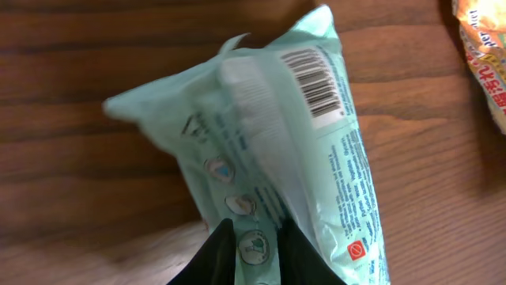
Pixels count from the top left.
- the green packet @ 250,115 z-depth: 7.8 centimetres
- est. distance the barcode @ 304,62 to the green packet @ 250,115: 2.7 centimetres
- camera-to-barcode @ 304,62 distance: 8.5 centimetres
